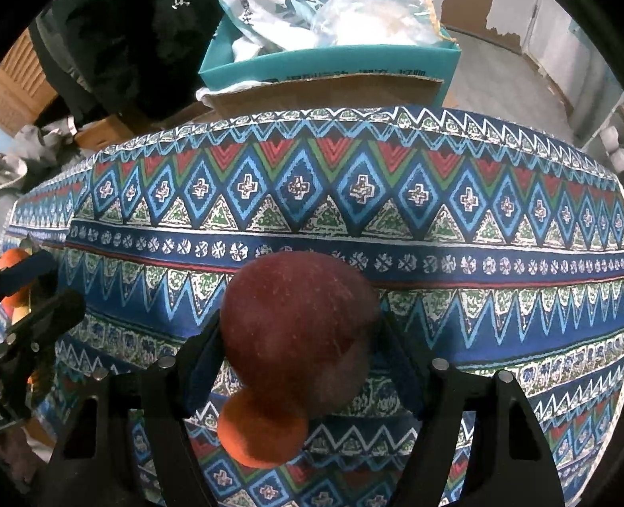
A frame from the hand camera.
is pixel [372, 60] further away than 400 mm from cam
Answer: No.
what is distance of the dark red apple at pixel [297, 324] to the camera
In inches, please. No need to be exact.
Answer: 3 in.
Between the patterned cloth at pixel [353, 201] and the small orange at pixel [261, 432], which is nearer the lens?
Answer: The small orange.
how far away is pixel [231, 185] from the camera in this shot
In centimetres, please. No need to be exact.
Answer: 15 cm.
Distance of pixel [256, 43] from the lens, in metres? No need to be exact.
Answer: 0.27 m.
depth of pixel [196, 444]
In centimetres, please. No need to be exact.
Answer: 12 cm.
